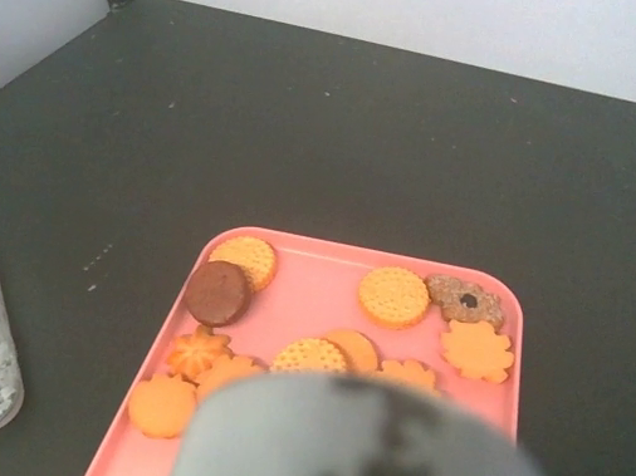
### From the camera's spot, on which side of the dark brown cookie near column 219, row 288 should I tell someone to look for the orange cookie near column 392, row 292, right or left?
right

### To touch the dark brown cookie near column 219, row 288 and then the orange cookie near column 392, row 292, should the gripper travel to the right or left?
right

